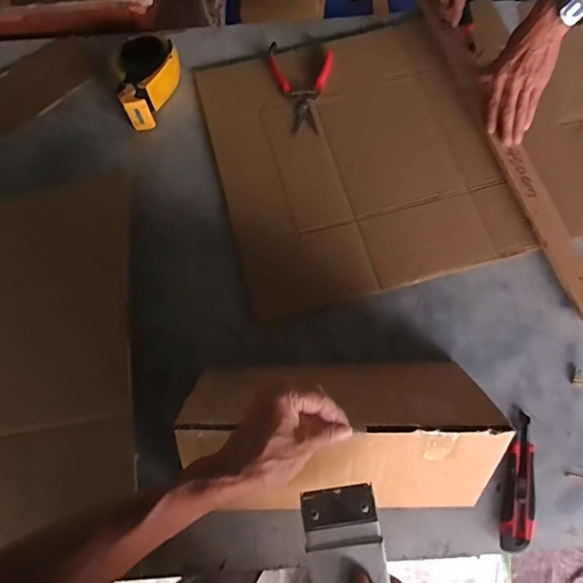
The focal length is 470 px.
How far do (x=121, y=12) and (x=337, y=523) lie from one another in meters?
0.89

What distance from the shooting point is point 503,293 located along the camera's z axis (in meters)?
0.71

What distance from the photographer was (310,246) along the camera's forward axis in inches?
29.13

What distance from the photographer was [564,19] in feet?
2.26

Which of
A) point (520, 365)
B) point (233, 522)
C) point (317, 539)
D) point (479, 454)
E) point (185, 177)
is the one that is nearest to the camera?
point (317, 539)

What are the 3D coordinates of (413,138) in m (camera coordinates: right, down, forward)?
(0.211, -0.264, 0.809)

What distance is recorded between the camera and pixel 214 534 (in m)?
0.62

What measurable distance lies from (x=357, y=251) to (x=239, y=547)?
44.9 centimetres

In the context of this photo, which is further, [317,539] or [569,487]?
[569,487]

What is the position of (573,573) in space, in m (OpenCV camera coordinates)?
(0.750, 0.750, 1.249)

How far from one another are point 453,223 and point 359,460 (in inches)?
15.82

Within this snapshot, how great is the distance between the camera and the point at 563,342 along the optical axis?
0.69 m

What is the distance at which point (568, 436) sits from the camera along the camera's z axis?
25.27 inches

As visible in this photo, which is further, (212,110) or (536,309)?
(212,110)

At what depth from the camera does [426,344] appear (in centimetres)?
70.2

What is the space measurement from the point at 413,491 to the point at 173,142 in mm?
662

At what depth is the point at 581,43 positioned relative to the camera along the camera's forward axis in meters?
0.85

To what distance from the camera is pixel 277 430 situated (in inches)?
15.88

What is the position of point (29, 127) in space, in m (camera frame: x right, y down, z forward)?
(-0.457, -0.286, 0.819)

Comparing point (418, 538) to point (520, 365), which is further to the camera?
point (520, 365)

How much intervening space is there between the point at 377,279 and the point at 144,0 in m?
0.65

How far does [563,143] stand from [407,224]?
0.33 m

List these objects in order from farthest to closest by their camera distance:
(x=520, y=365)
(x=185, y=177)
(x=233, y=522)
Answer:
(x=185, y=177) > (x=520, y=365) > (x=233, y=522)
